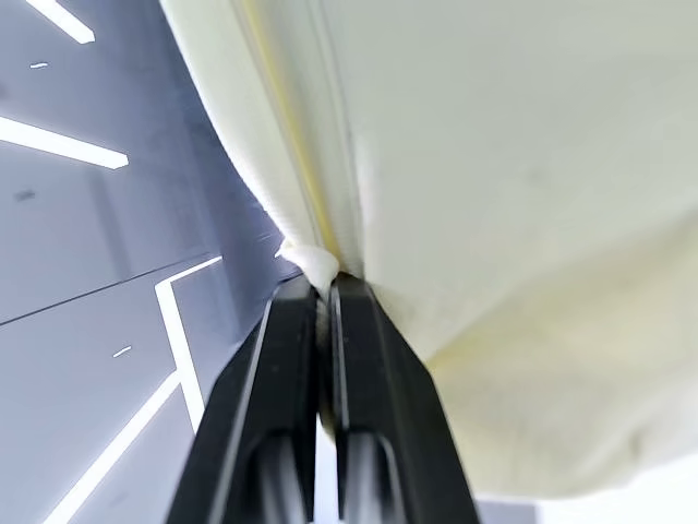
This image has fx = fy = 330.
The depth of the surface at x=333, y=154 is 8.3 cm.
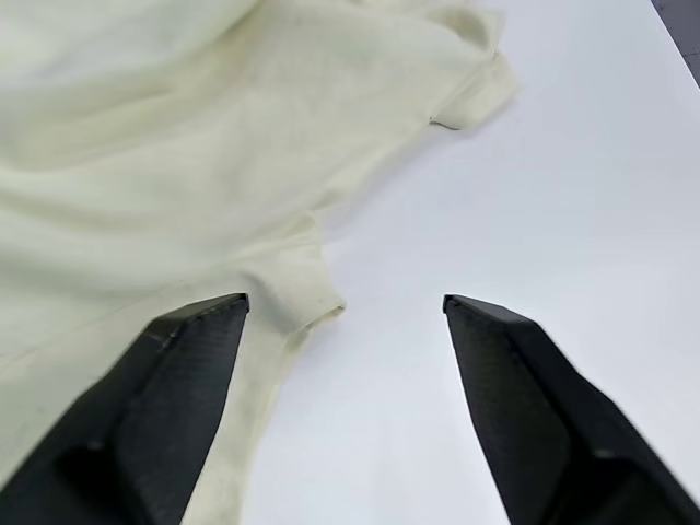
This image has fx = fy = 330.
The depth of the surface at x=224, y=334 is 8.8 cm.
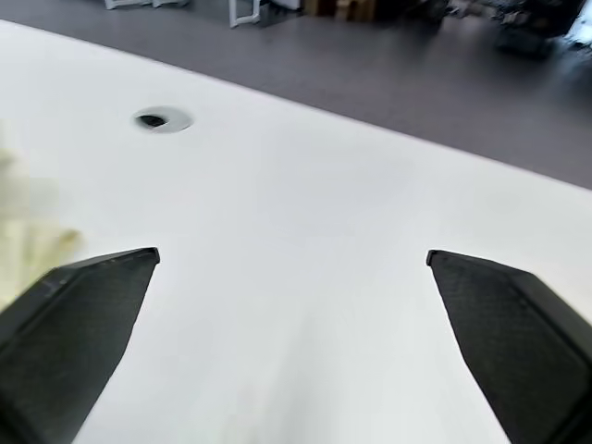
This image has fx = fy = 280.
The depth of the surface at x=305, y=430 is 14.3 cm.
